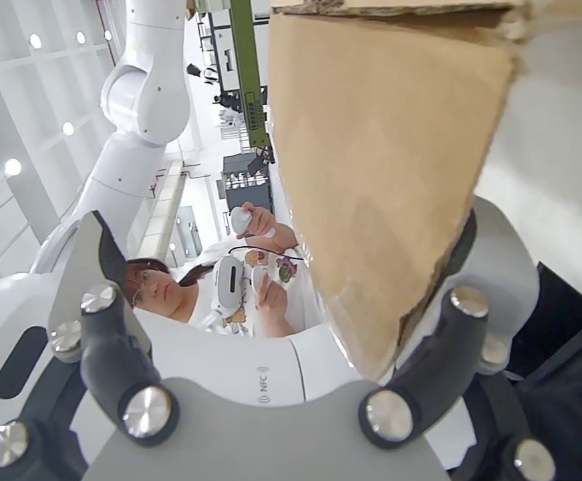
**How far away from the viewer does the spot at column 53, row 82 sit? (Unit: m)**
Around 4.48 metres.

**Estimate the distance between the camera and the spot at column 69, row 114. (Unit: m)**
I'd estimate 4.78 metres.

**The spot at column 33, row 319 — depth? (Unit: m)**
It's 0.31 metres away.

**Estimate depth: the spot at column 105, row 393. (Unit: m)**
I'd estimate 0.07 metres.

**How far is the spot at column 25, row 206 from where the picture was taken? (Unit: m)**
The camera is 4.42 metres from the spot at column 25, row 206.

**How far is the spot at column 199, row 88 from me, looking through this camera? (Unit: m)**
5.70 metres from the camera.

